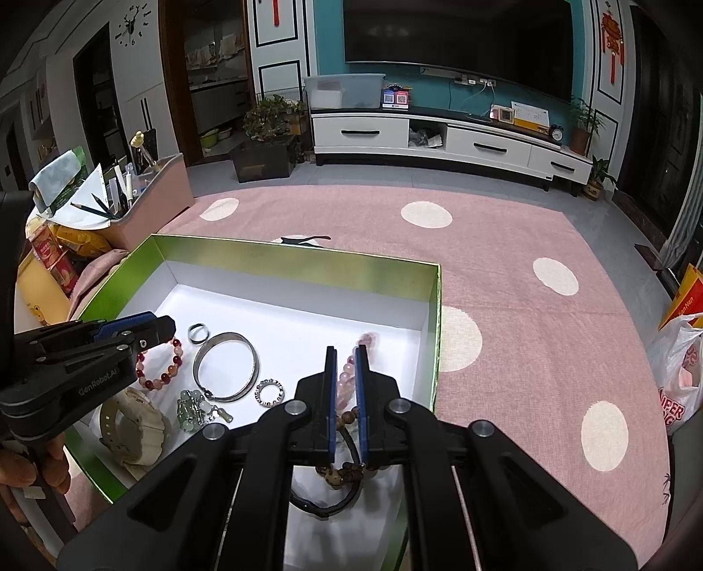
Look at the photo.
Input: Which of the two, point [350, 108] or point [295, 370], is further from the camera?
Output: The more distant is point [350, 108].
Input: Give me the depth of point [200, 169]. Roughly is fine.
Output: It's 2.0 metres away.
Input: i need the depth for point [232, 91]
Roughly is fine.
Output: It's 2.6 metres away.
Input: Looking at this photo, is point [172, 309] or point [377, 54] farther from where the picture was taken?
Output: It's point [377, 54].
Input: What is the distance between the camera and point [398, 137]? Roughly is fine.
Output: Roughly 1.5 metres.
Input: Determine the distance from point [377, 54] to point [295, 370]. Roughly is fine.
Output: roughly 1.9 metres
